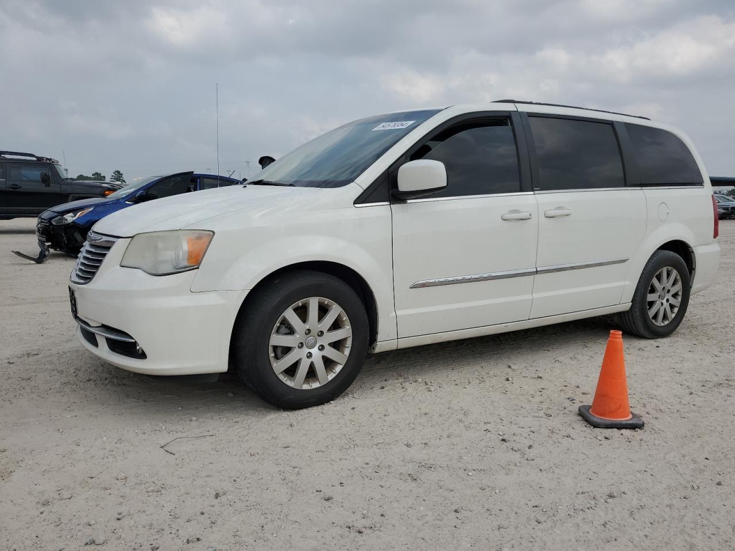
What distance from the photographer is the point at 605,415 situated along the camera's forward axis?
3670 mm

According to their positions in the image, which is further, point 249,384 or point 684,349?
point 684,349

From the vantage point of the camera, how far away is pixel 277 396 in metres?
3.67

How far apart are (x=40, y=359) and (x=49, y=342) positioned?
0.53 metres

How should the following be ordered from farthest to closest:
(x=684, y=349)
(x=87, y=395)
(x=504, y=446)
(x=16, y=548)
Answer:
1. (x=684, y=349)
2. (x=87, y=395)
3. (x=504, y=446)
4. (x=16, y=548)

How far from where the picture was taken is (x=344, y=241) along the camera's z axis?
379cm

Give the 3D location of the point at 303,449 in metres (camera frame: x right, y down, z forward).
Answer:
(-0.33, 0.90, 3.29)

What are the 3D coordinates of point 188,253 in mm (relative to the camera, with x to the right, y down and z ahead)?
(-967, -116, 3445)

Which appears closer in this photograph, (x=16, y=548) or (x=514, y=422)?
(x=16, y=548)

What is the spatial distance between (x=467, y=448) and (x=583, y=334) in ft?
9.63

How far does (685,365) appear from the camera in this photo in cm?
482

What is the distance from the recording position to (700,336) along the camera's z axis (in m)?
5.75

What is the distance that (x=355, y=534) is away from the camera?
2518 millimetres

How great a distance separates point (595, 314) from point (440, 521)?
3042 millimetres

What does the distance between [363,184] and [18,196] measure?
14.3m

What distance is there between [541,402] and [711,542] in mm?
1568

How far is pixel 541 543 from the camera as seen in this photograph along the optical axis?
245 centimetres

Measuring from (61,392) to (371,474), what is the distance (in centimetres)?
228

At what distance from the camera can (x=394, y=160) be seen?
400 centimetres

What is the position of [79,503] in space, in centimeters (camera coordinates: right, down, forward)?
(-123, 97, 273)

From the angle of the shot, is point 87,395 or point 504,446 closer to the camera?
point 504,446

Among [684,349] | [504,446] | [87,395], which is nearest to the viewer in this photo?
[504,446]
